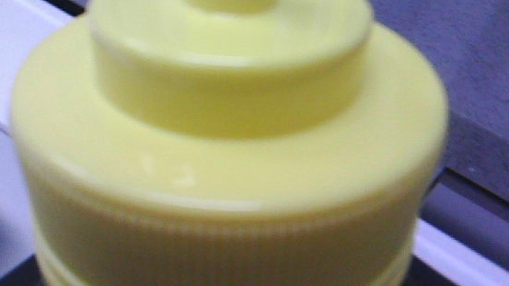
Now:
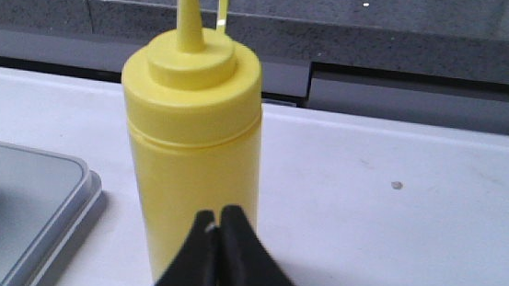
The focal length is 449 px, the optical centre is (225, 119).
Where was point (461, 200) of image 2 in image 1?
out of view
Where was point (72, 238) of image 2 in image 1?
out of view
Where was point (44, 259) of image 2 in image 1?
out of view
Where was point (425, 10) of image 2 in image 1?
out of view
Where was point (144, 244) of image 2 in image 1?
out of view
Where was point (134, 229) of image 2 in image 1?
out of view
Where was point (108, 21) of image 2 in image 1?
hidden
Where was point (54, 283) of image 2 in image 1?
out of view
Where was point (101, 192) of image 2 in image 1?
hidden
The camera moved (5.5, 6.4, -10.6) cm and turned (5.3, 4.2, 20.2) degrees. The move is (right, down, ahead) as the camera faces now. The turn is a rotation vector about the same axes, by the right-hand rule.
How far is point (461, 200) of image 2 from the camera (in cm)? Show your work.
Same point in image 1: out of view, so can't triangulate
Depth by eye ≈ 33.9 cm
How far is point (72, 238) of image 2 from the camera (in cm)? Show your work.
Same point in image 1: out of view, so can't triangulate
Depth by eye ≈ 31.9 cm
